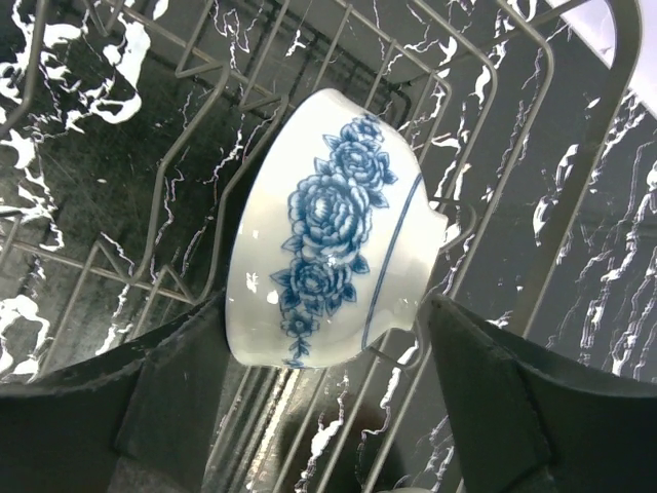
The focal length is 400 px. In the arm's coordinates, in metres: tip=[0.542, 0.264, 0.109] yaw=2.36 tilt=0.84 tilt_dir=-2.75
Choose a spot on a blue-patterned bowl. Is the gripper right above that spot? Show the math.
Blue-patterned bowl: pixel (341, 235)
Spot straight below the gripper: (327, 303)
Error right in the image ~ -0.005 m, ignoring height (the point only appears right of the landing spot because of the viewpoint)
Error up in the image ~ 0.026 m
Image right, in the arm's axes = (cos(yaw), sin(yaw)) = (cos(2.36), sin(2.36)) = (-0.710, 0.704)
Image up, in the arm's axes = (-sin(yaw), cos(yaw)) = (-0.704, -0.710)
Move = error right * image right + error up * image up = -0.005 * (-0.710, 0.704) + 0.026 * (-0.704, -0.710) = (-0.015, -0.022) m
New position = tip + move = (0.542, 0.264) + (-0.015, -0.022) = (0.527, 0.242) m
Length of the move = sqrt((-0.015)**2 + (-0.022)**2) = 0.027 m
Lined up (within 0.02 m)? 0.027 >= 0.02, so no
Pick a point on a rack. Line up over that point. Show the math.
Rack: pixel (252, 418)
Spot straight below the gripper: (327, 303)
Error right in the image ~ -0.011 m
Error up in the image ~ -0.094 m
Image right, in the arm's axes = (cos(yaw), sin(yaw)) = (cos(2.36), sin(2.36)) = (-0.710, 0.704)
Image up, in the arm's axes = (-sin(yaw), cos(yaw)) = (-0.704, -0.710)
Move = error right * image right + error up * image up = -0.011 * (-0.710, 0.704) + (-0.094) * (-0.704, -0.710) = (0.074, 0.059) m
New position = tip + move = (0.542, 0.264) + (0.074, 0.059) = (0.616, 0.323) m
Length of the move = sqrt(0.074**2 + 0.059**2) = 0.095 m
Lined up to begin with (within 0.02 m)? 0.095 >= 0.02, so no
